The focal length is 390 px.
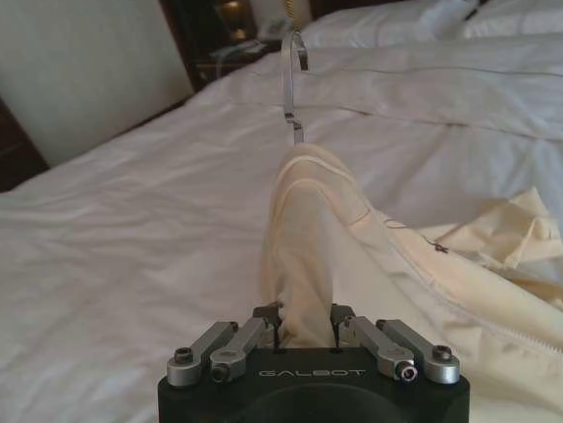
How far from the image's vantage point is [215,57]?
2.46 metres

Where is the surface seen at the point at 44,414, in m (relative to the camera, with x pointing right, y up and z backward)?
(-0.345, -0.296, -0.546)

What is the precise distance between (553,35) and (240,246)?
39.45 inches

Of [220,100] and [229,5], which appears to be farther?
[229,5]

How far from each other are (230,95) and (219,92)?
119 mm

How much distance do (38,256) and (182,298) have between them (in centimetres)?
49.7

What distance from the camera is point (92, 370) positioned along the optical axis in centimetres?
58.4

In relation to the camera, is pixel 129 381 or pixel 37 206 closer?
pixel 129 381

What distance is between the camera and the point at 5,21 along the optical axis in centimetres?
276.0

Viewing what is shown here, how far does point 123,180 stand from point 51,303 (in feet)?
1.71

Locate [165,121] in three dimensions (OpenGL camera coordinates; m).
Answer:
(-0.481, 0.372, -1.609)

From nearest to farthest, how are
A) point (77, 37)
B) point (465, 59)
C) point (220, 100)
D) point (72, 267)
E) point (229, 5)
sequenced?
point (72, 267) → point (465, 59) → point (220, 100) → point (229, 5) → point (77, 37)

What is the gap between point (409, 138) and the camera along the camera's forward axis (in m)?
0.94

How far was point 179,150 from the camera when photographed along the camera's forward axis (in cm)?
126.5

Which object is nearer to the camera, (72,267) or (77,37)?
(72,267)

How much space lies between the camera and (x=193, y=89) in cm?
387.3

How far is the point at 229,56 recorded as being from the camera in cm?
239.0

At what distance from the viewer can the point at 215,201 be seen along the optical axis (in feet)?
3.02

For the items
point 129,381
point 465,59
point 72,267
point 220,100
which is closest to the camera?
point 129,381

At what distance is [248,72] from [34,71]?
2.19 metres

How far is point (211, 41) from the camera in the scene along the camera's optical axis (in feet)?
11.85

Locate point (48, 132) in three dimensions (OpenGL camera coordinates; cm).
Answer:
(-187.2, 63.7, -310.0)

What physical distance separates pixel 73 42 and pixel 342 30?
2.35 m
